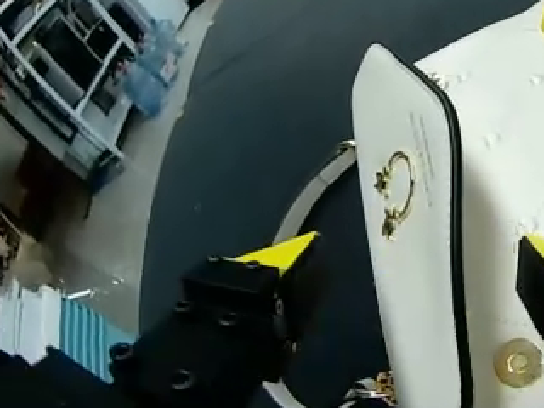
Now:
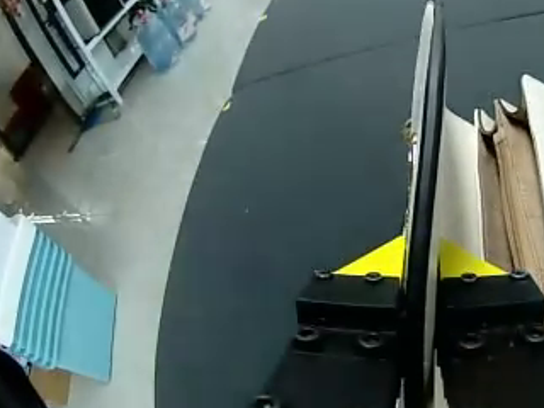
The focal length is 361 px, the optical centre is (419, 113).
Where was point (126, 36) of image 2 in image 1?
[113, 92]
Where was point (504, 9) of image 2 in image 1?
out of view
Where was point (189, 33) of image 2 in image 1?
[171, 72]
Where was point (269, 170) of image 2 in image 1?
[219, 158]
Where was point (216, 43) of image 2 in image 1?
hidden
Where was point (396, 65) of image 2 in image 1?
[334, 19]
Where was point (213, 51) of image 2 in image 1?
hidden
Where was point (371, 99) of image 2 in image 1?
[310, 58]
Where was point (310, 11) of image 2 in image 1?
[254, 1]
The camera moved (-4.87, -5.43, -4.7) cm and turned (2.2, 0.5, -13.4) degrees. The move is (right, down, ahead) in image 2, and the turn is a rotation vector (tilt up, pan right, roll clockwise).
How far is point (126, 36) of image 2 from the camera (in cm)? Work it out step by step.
In image 1: (113, 92)
Lens distortion: too large to triangulate
Depth by eye ≈ 286.9 cm
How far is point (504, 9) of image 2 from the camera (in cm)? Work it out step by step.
In image 1: out of view, so can't triangulate
Depth by eye ≈ 50.3 cm
